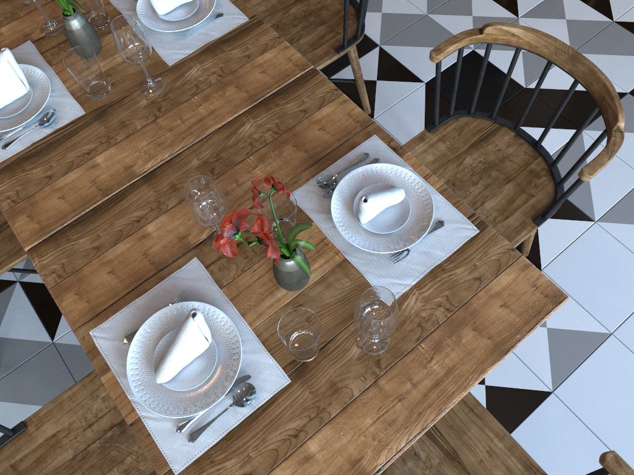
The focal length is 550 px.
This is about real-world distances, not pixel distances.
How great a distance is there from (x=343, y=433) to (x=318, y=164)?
2.00 feet

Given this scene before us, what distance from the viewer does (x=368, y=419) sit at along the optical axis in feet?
3.43

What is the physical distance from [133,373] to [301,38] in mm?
1296

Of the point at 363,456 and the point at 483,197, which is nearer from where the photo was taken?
the point at 363,456

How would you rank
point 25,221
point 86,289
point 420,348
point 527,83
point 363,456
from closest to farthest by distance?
point 363,456, point 420,348, point 86,289, point 25,221, point 527,83

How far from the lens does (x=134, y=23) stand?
1.33 metres

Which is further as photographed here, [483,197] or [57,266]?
[483,197]

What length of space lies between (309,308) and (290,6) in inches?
50.7

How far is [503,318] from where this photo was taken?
112 centimetres

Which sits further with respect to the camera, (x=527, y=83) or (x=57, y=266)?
(x=527, y=83)

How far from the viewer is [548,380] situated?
179 centimetres

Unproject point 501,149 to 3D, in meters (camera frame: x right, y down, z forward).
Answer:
(0.56, -0.20, 1.66)

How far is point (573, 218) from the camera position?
6.78 ft

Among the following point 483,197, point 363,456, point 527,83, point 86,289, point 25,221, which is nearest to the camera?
point 363,456

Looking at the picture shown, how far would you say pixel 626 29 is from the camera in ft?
8.23

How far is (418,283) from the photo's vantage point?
1169 millimetres

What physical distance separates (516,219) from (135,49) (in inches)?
43.4

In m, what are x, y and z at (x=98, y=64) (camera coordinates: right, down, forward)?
(-0.55, -0.38, 1.38)

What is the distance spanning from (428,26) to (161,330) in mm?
2008

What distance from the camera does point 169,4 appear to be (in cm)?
157

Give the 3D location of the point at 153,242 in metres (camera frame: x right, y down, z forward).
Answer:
(-0.37, 0.07, 1.25)

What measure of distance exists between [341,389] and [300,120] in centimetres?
67

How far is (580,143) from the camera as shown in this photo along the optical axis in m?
2.23
